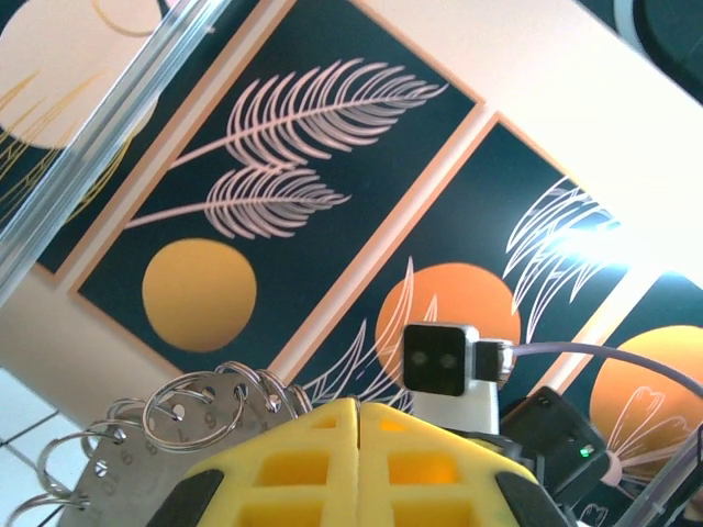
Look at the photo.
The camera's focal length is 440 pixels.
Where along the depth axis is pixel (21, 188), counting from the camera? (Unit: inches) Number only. 23.6
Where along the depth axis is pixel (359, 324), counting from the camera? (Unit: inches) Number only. 26.7
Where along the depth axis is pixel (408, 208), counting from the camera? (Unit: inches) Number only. 26.2
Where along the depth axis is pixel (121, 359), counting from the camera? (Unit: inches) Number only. 26.7
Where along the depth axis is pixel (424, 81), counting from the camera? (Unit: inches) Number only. 25.7
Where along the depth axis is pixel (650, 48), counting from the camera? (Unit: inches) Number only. 78.7
